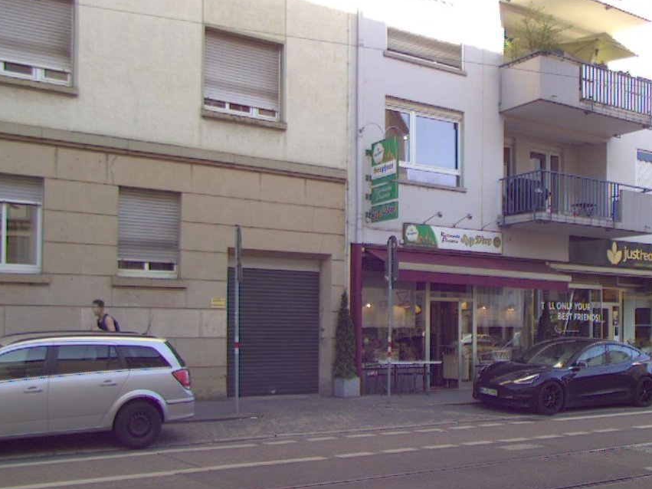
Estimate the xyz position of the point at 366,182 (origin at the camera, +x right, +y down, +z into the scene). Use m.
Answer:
(0.94, -1.33, 17.17)

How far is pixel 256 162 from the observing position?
620 inches

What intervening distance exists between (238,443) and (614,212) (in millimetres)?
12968

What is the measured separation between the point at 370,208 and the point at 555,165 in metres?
7.83

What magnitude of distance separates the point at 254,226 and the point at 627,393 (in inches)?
338

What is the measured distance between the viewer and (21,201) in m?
14.2

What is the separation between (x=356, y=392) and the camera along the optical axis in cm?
1582

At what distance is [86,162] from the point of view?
46.4ft

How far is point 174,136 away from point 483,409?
7.76 m

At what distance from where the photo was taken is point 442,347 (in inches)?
774

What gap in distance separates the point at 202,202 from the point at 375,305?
199 inches

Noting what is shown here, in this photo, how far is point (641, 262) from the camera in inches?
868

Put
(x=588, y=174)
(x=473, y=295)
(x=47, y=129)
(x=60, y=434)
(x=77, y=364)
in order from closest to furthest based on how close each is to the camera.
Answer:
1. (x=77, y=364)
2. (x=60, y=434)
3. (x=47, y=129)
4. (x=473, y=295)
5. (x=588, y=174)

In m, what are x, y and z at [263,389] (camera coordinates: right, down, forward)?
(-1.30, 2.93, 15.73)

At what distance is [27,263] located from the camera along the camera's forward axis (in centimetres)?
1373

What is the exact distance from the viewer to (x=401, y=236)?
17.5 metres

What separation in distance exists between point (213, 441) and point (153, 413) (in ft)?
3.09

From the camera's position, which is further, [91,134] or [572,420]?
[91,134]

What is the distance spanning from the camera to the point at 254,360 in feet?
52.1

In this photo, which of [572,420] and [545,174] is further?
[545,174]

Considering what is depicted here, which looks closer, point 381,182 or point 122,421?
point 122,421

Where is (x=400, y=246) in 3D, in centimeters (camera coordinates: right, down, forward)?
(175, 5, 1754)

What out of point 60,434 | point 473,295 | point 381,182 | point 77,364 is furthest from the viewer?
point 473,295
